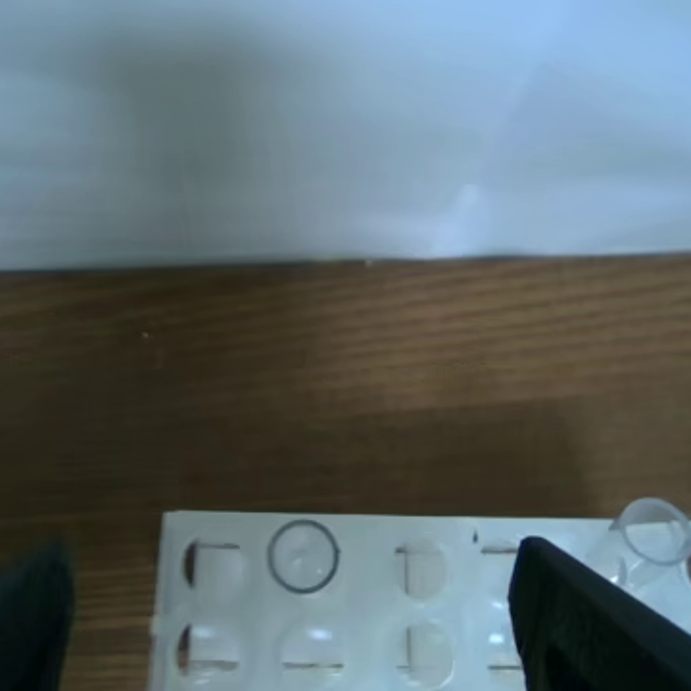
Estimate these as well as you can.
Need the left-right offset of the rack seen at (457, 605) wrt the fingertips.
0.047 metres to the right to line up with the rack seen at (457, 605).
How far forward of the tool tip is the rack seen at (457, 605), along the tool axis?
0.059 metres.
Up or down in my own frame, to aim at the rack seen at (457, 605)?
Head down to aim at the rack seen at (457, 605).
